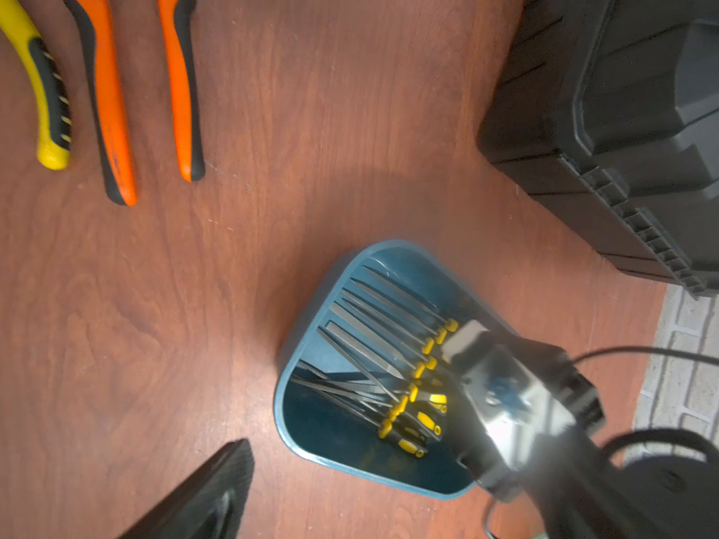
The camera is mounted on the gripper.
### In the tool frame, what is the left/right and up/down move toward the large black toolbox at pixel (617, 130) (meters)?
You'd move 0.158m right and 0.077m up.

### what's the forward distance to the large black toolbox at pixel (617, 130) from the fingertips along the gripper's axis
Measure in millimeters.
That'd be 171mm.

